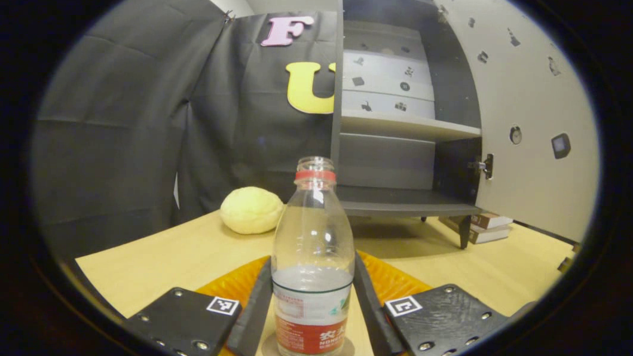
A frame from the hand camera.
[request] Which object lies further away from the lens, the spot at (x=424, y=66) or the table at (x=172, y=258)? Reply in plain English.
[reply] Comparing the table at (x=172, y=258) and the spot at (x=424, y=66), the more distant object is the spot at (x=424, y=66).
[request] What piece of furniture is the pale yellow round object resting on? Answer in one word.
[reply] Table
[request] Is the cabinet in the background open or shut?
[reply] The cabinet is open, with its shelves showing.
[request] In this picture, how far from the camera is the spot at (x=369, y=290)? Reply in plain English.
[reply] From where the picture was taken, the spot at (x=369, y=290) is about 8.3cm away.
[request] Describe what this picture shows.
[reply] A clear plastic bottle with a red and white label is between the jaws of a gripper, with a pale yellow round object, a dark curtain with letters on it and a grey cabinet behind.
